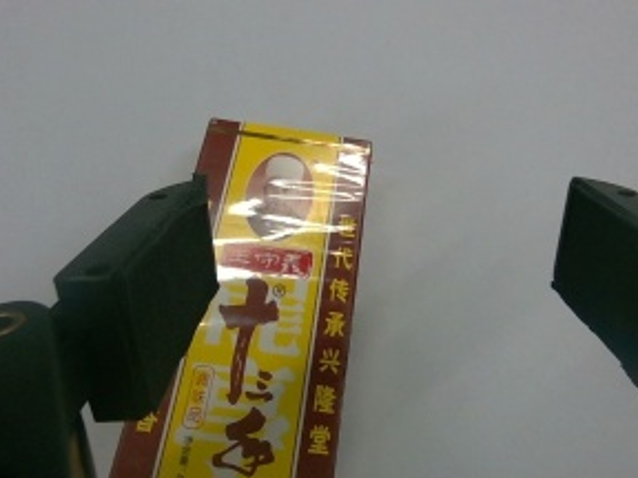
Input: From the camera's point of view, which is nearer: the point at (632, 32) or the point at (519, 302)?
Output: point at (519, 302)
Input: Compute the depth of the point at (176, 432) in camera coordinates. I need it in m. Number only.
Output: 0.131
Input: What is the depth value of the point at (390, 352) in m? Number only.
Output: 0.164
